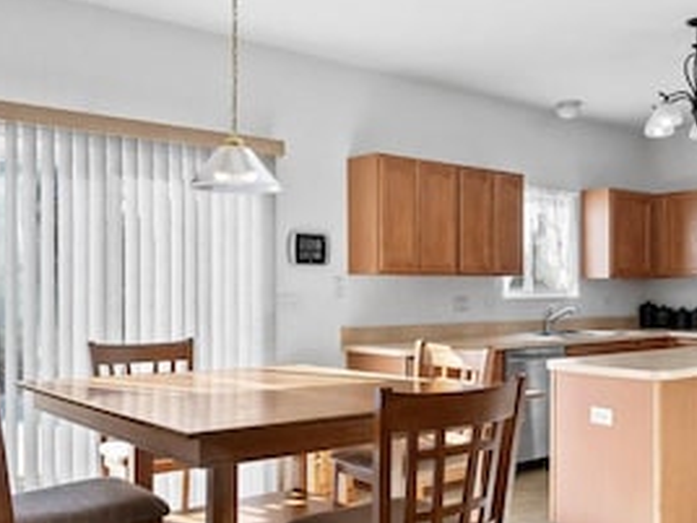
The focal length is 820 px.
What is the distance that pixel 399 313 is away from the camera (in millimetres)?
5584

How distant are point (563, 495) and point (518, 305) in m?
2.78

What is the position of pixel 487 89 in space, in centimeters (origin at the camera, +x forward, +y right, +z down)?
(585, 101, -122)

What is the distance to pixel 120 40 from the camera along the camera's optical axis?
439 centimetres

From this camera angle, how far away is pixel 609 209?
21.0ft

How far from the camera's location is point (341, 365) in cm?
520

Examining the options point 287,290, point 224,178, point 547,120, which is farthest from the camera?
point 547,120

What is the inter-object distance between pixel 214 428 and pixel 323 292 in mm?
3091

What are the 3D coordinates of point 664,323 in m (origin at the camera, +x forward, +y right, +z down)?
(6.89, 2.77, 0.54)

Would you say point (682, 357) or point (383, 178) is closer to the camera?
point (682, 357)

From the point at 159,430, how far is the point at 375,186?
124 inches

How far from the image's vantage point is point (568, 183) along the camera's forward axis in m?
6.58

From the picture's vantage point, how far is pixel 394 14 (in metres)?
4.30

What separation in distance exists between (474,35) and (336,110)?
105 centimetres

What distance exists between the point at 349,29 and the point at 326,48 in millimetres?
386

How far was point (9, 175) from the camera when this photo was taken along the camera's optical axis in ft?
13.1

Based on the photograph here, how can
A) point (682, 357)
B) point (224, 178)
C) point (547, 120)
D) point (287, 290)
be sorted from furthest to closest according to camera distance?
point (547, 120) > point (287, 290) > point (682, 357) > point (224, 178)

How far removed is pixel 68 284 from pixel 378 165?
1.91m

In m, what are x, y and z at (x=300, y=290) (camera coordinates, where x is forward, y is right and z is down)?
(5.02, -0.26, 0.18)

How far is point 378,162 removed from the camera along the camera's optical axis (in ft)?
16.7

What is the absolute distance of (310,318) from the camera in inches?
200

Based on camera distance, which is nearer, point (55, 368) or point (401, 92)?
point (55, 368)

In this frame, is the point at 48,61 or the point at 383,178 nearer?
the point at 48,61
